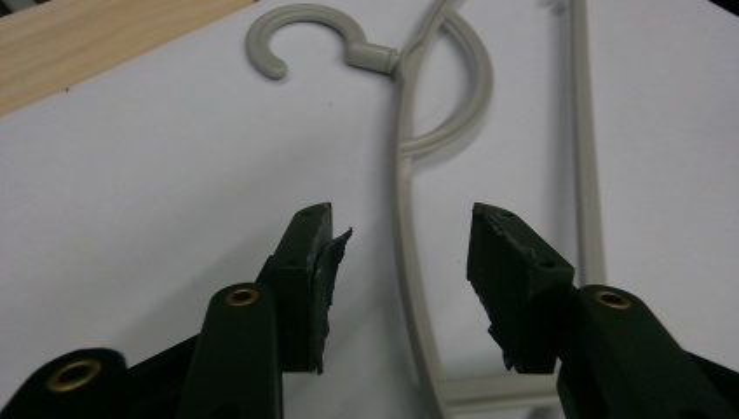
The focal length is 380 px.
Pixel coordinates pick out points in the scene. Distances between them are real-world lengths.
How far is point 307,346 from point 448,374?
9.0 centimetres

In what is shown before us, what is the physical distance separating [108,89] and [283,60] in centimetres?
8.8

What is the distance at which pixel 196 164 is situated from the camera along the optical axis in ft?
0.569

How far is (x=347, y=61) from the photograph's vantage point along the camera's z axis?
8.51 inches

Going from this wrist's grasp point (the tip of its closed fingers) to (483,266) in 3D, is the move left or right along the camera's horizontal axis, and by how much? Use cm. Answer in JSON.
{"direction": "right", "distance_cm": 1.9}

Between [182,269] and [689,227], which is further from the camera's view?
[689,227]

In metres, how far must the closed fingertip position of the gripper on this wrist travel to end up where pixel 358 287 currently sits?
0.052

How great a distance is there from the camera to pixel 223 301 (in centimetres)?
6.7

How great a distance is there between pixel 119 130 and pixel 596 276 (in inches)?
9.17

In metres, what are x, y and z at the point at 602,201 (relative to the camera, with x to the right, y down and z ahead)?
(0.121, -0.004, 0.195)

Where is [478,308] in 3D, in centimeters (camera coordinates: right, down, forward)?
(4.6, 4.1, 15.9)

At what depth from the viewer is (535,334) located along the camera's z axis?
0.075 meters

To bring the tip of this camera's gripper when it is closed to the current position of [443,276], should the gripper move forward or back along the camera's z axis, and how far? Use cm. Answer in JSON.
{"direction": "forward", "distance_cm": 5.0}

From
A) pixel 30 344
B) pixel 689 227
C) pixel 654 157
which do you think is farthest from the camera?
pixel 654 157

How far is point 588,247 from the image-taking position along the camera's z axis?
0.180m

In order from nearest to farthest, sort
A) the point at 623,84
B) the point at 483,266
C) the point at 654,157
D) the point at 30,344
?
the point at 483,266, the point at 30,344, the point at 654,157, the point at 623,84

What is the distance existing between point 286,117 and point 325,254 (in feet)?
0.406

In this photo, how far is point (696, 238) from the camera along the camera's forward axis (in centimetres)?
19.2

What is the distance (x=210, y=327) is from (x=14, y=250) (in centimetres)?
14.1

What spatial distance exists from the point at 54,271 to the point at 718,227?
30.9 centimetres

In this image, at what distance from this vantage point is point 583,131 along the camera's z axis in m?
0.216

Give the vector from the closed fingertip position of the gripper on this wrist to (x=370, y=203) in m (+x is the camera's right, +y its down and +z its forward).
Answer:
(-0.009, -0.010, 0.062)

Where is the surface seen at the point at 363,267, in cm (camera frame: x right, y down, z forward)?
(-0.3, 2.5, 16.1)

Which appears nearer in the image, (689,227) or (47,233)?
(47,233)

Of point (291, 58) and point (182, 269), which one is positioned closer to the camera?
point (182, 269)

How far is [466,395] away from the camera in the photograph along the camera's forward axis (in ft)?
0.457

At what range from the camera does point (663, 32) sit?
0.906ft
